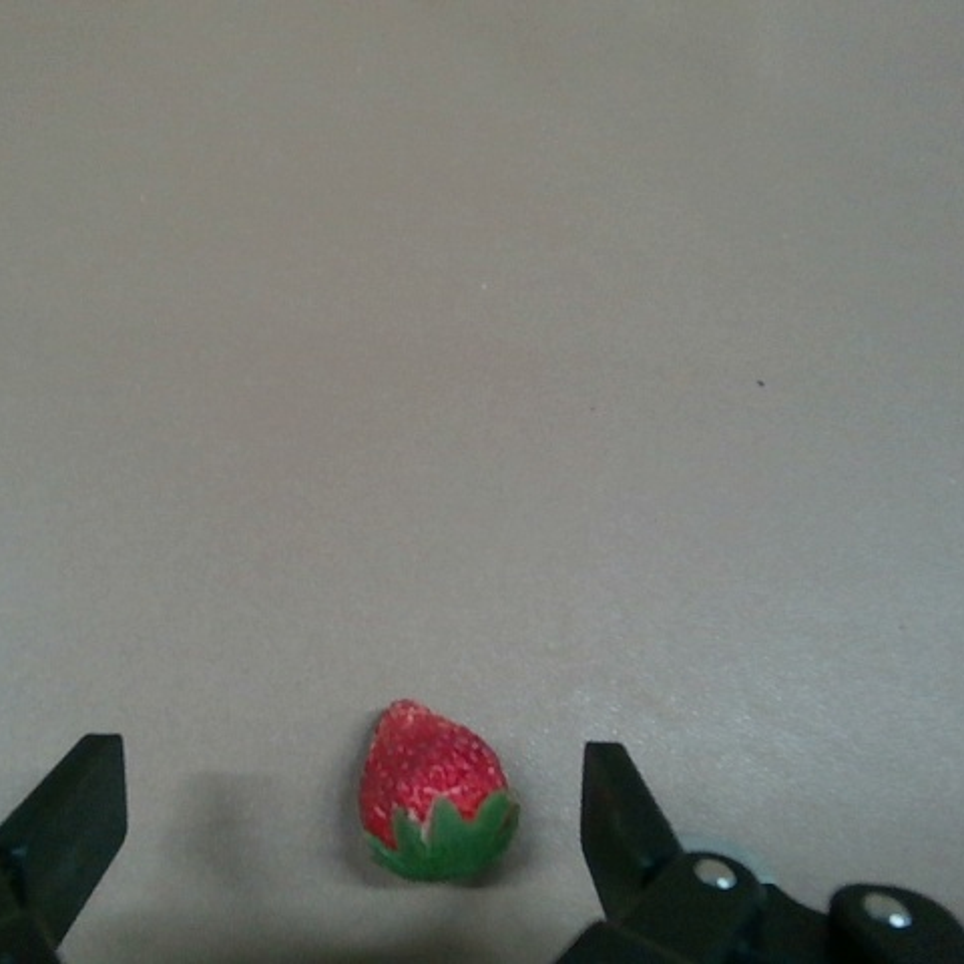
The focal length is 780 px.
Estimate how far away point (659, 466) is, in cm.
21.1
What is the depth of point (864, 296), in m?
0.244
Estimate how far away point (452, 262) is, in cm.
23.4
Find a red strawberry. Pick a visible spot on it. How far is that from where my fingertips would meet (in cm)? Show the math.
Where the fingertips would meet: pixel (355, 785), depth ≈ 16.4 cm
Red strawberry: pixel (434, 802), depth ≈ 14.9 cm
Forward = object depth - fingertip depth = 14.9 - 16.4 = -1.5 cm
Right of the fingertips ≈ 1.6 cm
Down from the fingertips ≈ -0.3 cm
Distance = sqrt(forward^2 + right^2 + down^2) = sqrt((-1.5)^2 + 1.6^2 + (-0.3)^2) = 2.2 cm
